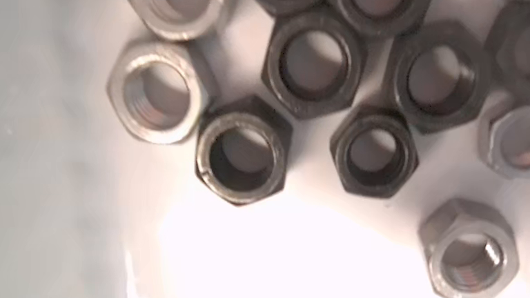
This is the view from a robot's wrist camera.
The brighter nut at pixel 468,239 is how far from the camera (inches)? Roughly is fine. 5in
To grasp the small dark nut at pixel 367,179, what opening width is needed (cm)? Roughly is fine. 2cm
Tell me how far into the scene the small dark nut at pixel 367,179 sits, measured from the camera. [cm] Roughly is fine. 12cm
